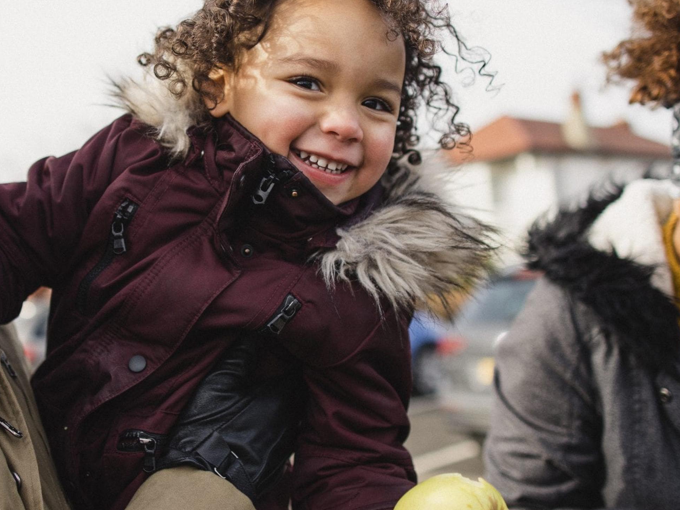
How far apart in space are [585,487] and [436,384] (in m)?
8.77

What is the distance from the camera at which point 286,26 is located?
212 centimetres

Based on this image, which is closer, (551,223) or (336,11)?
(336,11)

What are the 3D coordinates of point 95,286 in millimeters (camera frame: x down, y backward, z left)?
(82, -1889, 637)

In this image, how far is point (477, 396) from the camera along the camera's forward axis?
779 centimetres

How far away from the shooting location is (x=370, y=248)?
6.43ft

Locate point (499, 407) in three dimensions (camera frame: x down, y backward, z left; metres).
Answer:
(0.53, -2.72, -0.54)

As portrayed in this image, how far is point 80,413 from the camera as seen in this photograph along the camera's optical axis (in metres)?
1.83

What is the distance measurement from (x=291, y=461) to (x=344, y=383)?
97cm

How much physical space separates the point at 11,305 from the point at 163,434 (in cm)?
53

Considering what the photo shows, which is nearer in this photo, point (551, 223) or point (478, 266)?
point (478, 266)

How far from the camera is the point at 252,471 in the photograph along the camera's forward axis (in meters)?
1.79

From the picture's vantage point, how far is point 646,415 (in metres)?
2.48

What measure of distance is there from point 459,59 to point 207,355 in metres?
1.39

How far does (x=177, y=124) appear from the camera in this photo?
2.08 metres

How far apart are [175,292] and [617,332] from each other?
1.42m

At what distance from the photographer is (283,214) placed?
2007 mm

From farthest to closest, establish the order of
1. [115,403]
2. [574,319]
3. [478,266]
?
[574,319] > [478,266] > [115,403]

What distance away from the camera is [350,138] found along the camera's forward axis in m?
2.04

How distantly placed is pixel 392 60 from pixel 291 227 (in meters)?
0.57

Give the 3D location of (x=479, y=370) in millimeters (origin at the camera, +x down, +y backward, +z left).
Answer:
(1149, -7817, -1366)

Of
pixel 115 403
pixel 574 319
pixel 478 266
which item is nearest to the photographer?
pixel 115 403

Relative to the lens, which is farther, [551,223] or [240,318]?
[551,223]
